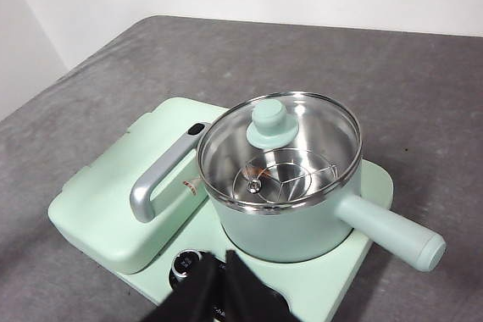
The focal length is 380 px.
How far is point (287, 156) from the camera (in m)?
0.369
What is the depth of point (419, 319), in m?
0.362
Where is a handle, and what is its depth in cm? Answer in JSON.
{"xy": [145, 185], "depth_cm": 40.7}
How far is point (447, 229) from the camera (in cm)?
41.6
